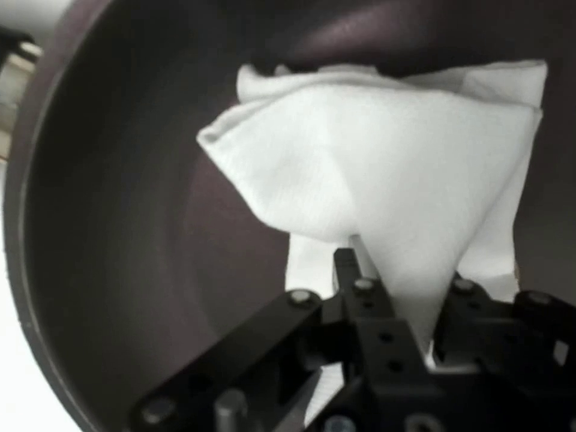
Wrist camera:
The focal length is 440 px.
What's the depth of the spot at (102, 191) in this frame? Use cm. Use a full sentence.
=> Looking through the camera, the spot at (102, 191) is about 17 cm away.
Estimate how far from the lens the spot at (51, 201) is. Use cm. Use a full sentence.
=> Relative to the camera, the spot at (51, 201) sits at a depth of 16 cm.
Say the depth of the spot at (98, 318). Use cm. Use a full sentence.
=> The camera is separated from the spot at (98, 318) by 19 cm.
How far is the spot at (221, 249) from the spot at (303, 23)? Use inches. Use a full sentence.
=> The distance from the spot at (221, 249) to the spot at (303, 23) is 4 in.
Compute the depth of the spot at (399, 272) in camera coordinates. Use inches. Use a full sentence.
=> The depth of the spot at (399, 272) is 5 in.
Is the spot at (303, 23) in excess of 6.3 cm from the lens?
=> yes
